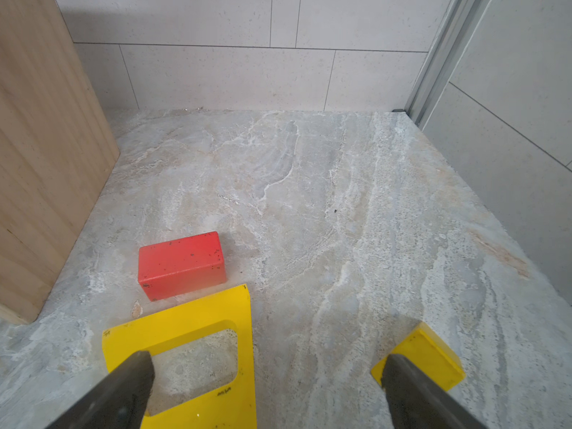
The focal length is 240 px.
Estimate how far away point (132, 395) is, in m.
0.08
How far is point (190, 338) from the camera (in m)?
0.17
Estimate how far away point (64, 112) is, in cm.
20.9
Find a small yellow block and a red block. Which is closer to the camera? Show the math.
Small yellow block: pixel (426, 349), depth ≈ 14.7 cm
Red block: pixel (181, 266), depth ≈ 17.4 cm
Compare the depths: 14.7 < 17.4
Closer to the camera: small yellow block
